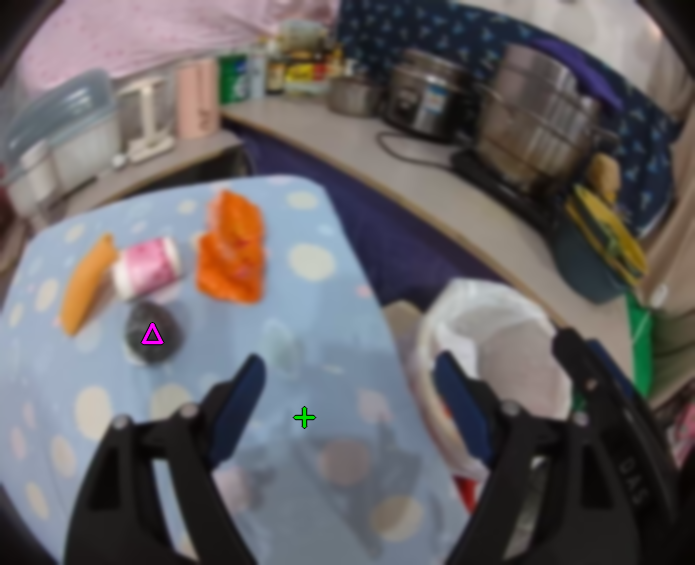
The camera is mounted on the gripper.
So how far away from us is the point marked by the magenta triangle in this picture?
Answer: 19.3 cm.
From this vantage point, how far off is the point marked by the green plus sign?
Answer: 22.4 cm.
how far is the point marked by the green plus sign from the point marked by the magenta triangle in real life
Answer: 16.3 cm.
